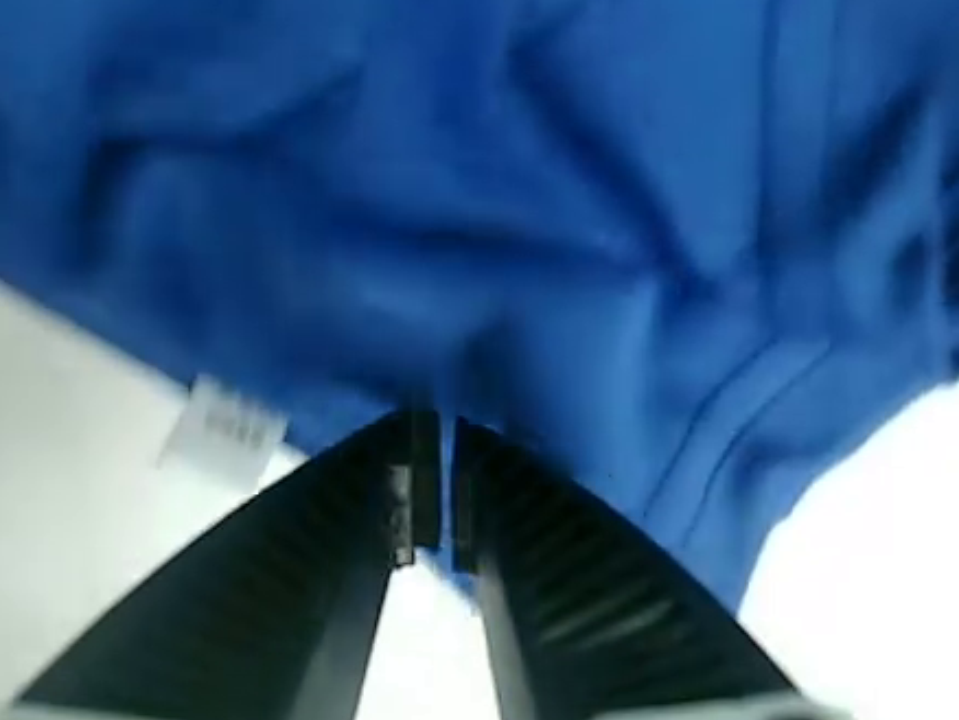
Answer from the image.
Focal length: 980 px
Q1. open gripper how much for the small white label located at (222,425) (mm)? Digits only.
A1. 16

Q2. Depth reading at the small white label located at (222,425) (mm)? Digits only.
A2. 155

